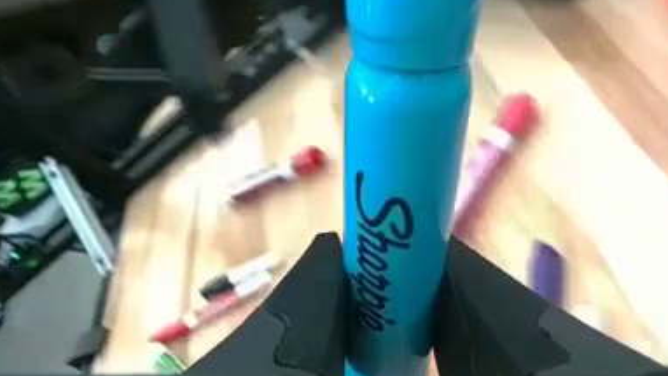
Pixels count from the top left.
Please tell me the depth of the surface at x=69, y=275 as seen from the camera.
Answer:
About 2997 mm.
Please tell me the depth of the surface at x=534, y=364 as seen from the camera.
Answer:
About 62 mm.
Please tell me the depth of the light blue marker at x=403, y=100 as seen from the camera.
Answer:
About 67 mm.
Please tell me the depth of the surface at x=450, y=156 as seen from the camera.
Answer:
About 74 mm.
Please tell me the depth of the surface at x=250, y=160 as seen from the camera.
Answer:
About 561 mm.
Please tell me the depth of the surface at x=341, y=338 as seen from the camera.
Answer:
About 80 mm.
